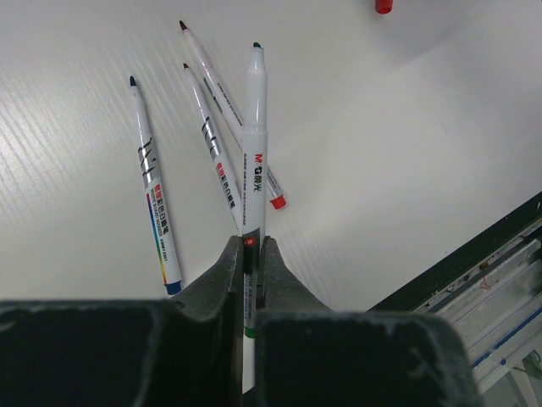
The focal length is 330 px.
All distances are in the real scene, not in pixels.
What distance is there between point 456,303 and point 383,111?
173 mm

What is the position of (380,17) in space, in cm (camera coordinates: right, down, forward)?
(8.6, -14.6, 25.4)

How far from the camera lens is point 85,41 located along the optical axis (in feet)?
0.634

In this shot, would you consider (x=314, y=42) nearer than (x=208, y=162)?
No

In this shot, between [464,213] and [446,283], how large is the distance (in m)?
0.062

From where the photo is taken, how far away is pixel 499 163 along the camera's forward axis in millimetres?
293

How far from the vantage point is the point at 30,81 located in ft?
0.607

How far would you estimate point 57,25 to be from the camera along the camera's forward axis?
0.189 meters

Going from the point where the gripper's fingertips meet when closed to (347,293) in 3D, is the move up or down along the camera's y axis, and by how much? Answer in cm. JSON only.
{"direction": "down", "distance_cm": 4.7}

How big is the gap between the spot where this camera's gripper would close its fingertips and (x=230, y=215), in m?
0.076

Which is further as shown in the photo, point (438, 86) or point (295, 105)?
point (438, 86)

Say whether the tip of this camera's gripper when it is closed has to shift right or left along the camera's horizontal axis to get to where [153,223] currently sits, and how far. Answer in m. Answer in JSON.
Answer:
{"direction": "left", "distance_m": 0.071}

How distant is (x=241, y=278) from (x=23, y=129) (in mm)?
169

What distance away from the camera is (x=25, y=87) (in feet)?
0.605

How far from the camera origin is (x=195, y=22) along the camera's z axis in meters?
0.212

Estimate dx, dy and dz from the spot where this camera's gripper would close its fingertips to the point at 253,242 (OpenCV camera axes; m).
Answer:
(-0.008, -0.004, -0.016)

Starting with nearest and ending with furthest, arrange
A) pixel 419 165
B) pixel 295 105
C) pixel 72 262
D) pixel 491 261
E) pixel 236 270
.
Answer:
1. pixel 236 270
2. pixel 72 262
3. pixel 295 105
4. pixel 419 165
5. pixel 491 261

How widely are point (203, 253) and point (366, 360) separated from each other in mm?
191

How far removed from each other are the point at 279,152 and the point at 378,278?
0.124 m

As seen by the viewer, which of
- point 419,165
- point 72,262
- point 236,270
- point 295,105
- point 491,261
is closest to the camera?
point 236,270

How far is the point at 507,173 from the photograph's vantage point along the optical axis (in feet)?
0.971

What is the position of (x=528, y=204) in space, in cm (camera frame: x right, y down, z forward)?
(24.1, -0.1, 30.7)

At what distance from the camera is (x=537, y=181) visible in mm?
308

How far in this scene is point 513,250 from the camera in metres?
0.302

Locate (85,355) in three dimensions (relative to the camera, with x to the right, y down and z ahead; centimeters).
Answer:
(-1.7, 1.4, 3.1)

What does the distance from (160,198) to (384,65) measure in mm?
195

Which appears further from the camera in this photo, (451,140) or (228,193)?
(451,140)
